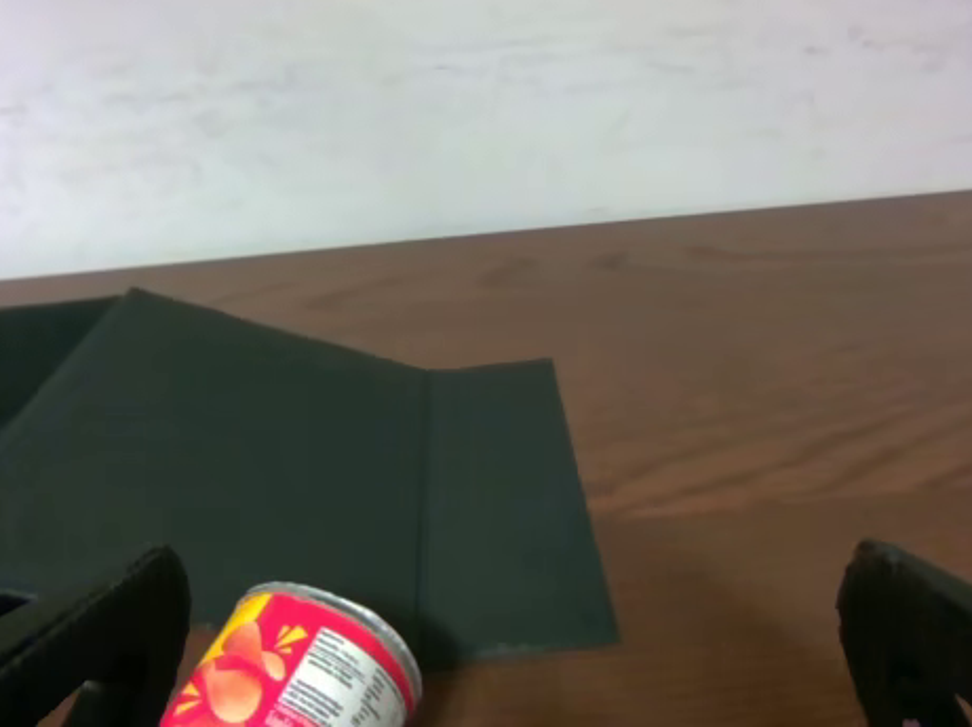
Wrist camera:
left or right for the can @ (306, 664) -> left
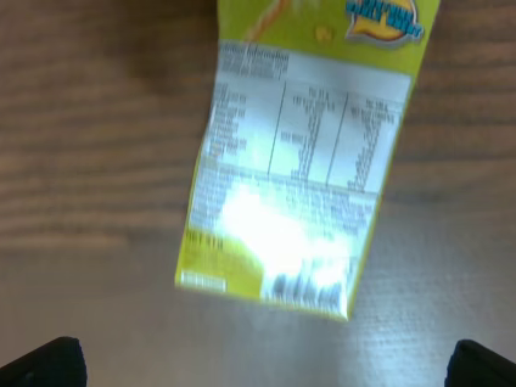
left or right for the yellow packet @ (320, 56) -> right
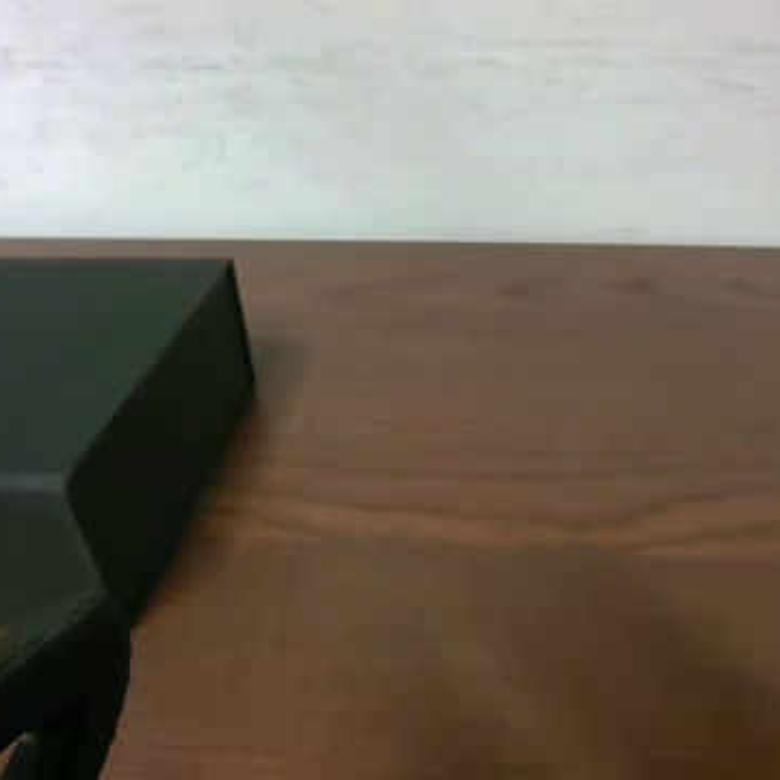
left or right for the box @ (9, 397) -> left
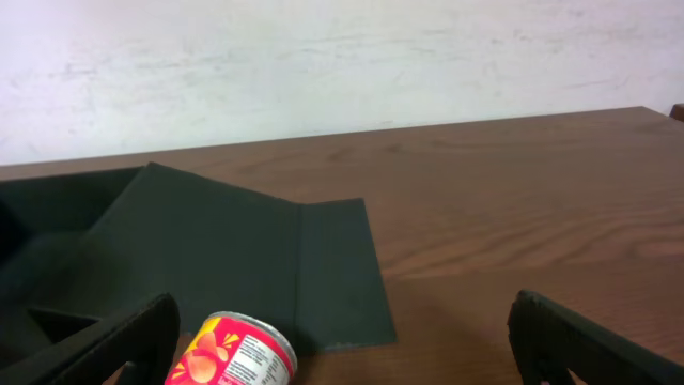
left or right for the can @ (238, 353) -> left
